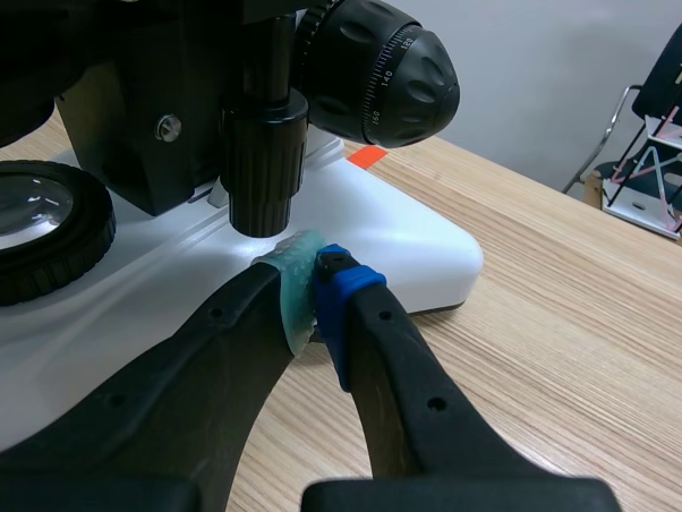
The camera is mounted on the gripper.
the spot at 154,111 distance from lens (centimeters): 14.6
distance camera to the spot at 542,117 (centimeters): 109.0
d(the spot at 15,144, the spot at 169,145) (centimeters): 23.3
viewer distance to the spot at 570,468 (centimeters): 20.3
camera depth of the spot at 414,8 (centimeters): 107.5
